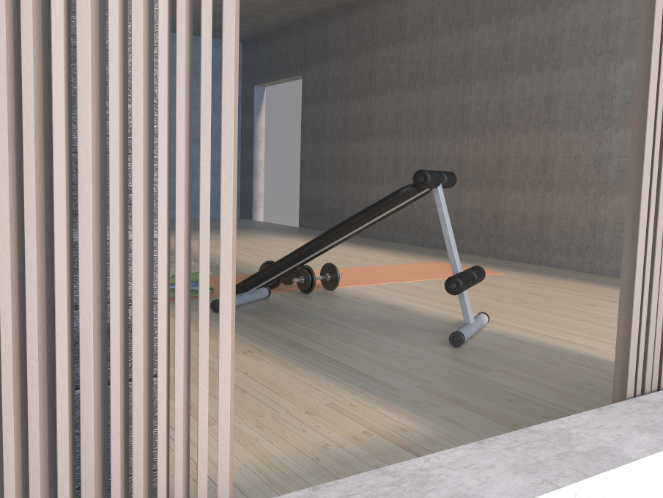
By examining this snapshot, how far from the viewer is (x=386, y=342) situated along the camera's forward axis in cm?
282

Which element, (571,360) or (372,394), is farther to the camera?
(571,360)

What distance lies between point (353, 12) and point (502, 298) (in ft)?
16.1

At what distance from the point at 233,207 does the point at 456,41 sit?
5919mm

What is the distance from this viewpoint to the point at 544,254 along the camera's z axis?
5514 mm

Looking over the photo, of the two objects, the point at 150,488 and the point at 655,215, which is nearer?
the point at 150,488

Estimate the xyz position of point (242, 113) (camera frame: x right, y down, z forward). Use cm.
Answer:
(-142, -216, 1029)

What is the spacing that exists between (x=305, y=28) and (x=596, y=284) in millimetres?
5543

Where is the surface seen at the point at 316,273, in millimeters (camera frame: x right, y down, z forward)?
(-112, 180, 4710)

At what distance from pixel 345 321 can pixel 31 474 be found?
2487mm

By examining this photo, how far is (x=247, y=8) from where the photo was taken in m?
8.07

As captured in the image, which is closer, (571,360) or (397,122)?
(571,360)

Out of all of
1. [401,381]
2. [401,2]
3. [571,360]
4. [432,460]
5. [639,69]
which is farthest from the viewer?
[401,2]

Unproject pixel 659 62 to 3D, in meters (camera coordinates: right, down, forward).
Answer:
(0.68, -0.39, 1.36)

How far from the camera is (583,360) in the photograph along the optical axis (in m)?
2.63

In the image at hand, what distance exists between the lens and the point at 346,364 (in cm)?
247

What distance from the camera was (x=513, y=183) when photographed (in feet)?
18.9

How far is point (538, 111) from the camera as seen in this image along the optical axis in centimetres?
550

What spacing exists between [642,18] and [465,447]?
3.17 ft

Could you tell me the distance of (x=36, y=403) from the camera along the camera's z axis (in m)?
0.74

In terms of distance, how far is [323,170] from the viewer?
27.4 ft

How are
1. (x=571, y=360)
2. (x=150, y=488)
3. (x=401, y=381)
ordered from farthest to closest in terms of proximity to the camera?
(x=571, y=360), (x=401, y=381), (x=150, y=488)

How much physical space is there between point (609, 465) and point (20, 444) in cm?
87
